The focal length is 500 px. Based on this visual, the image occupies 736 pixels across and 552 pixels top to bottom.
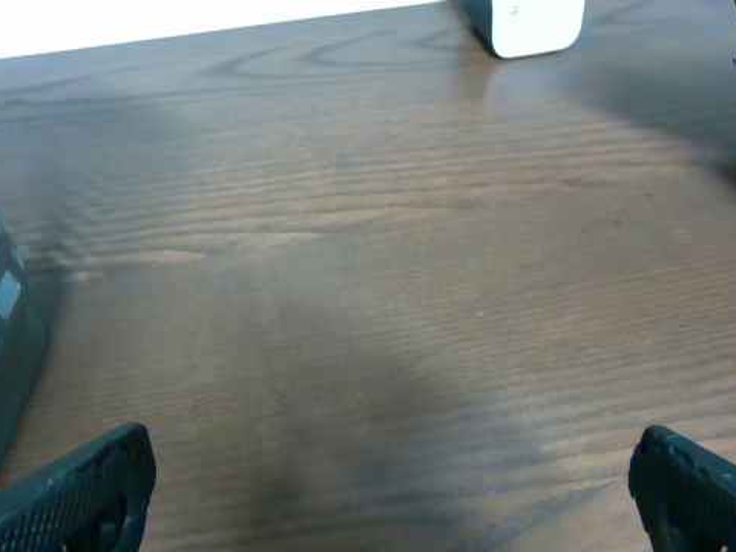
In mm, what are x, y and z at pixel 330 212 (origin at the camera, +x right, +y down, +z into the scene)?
(-24, -41, 326)

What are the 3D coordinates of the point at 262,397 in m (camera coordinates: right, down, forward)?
(-0.050, 0.058, 0.239)

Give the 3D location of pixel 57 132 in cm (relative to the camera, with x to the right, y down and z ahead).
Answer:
(-24.7, -11.4, 40.5)

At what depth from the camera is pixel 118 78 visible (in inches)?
18.18

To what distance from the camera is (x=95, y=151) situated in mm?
384

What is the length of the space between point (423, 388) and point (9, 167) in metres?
0.35

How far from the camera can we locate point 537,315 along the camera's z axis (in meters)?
0.26

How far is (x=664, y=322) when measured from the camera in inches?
10.08

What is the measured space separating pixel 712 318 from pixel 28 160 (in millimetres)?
467

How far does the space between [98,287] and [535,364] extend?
245mm

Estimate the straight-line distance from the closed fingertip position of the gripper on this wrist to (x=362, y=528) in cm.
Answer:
12.3

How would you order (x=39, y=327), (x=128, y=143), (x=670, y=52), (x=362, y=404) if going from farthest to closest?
(x=670, y=52)
(x=128, y=143)
(x=39, y=327)
(x=362, y=404)

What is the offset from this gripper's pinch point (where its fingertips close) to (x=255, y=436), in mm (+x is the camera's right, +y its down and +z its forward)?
(-54, 38, 131)

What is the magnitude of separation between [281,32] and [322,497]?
0.47m

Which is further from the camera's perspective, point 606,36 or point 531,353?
point 606,36

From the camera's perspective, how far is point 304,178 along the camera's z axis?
351 millimetres

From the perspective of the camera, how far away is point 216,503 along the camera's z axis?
20.7 cm

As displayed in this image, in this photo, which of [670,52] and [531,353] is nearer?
[531,353]

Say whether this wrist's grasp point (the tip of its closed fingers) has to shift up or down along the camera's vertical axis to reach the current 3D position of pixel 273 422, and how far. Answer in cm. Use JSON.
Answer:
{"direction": "down", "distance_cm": 3.3}

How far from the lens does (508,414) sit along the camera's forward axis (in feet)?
0.74

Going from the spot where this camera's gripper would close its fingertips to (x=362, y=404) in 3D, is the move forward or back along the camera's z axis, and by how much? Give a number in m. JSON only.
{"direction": "forward", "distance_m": 0.139}

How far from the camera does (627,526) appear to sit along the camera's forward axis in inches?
7.58

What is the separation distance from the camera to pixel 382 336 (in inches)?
10.19

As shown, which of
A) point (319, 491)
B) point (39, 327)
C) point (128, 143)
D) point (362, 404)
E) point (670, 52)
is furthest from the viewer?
point (670, 52)

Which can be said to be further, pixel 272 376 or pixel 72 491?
pixel 272 376

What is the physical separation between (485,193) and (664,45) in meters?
0.31

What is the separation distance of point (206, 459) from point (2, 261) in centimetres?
12.5
